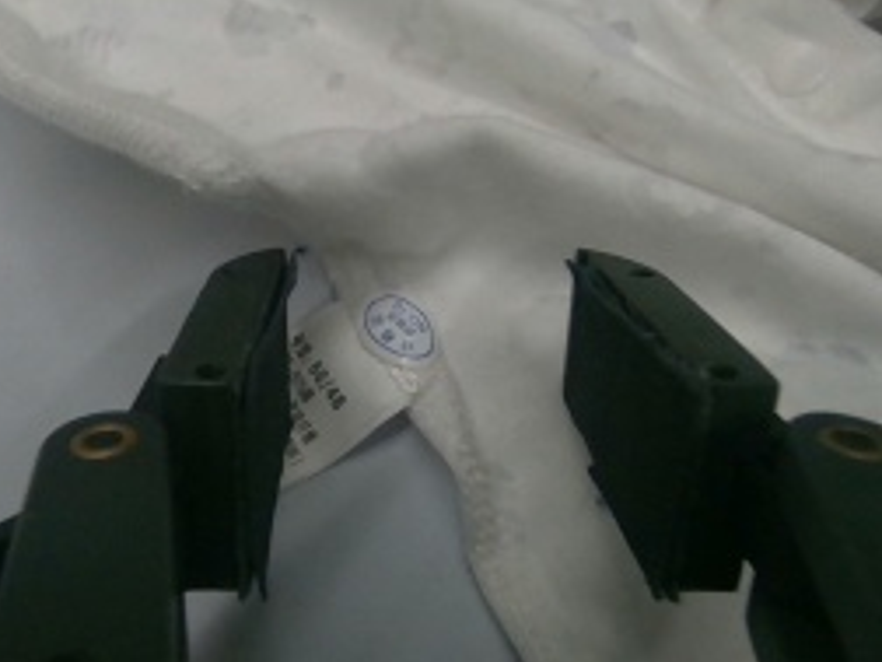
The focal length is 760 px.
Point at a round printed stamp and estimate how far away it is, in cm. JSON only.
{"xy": [397, 327], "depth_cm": 9.4}
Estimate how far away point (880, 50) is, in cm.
11.5
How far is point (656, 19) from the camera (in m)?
0.128
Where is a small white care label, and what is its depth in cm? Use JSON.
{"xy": [348, 397], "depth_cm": 9.0}
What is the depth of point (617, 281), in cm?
8.5
